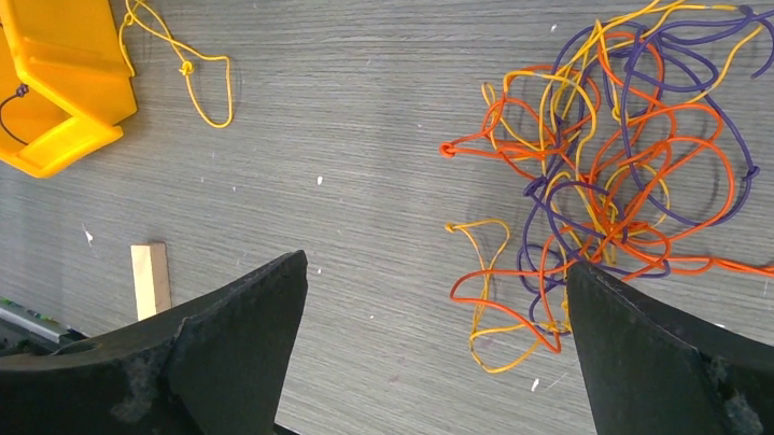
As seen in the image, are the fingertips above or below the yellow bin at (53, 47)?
below
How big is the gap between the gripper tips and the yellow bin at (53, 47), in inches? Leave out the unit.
13.9
